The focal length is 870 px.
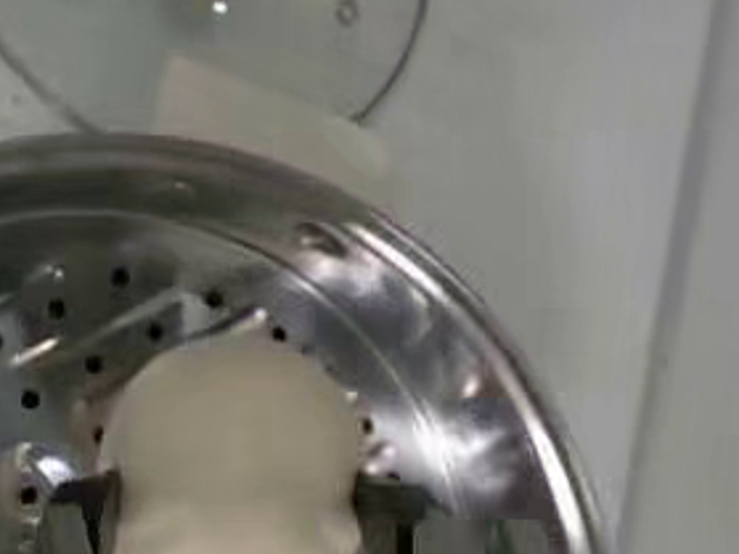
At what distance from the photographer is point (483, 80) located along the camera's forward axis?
21.47 inches

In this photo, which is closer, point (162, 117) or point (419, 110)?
point (162, 117)

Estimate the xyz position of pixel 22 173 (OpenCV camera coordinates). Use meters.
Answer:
(-0.094, -0.028, 0.223)

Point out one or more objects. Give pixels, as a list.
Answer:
- doughy bun (226, 457)

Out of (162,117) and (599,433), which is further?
(599,433)

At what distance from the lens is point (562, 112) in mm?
568

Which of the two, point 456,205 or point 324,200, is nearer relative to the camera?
point 324,200

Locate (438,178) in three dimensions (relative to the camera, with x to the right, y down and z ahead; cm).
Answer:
(3.7, -5.7, 52.2)

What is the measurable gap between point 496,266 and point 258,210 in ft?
0.96

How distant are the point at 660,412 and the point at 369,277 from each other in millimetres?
347

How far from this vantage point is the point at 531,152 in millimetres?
553

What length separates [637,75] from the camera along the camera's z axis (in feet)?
1.96

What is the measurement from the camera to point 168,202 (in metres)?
0.27

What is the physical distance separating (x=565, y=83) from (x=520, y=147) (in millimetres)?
55

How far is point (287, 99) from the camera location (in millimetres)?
482

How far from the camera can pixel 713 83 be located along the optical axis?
62.2 centimetres

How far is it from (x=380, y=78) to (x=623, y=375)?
9.10 inches

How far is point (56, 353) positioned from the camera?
0.28 metres
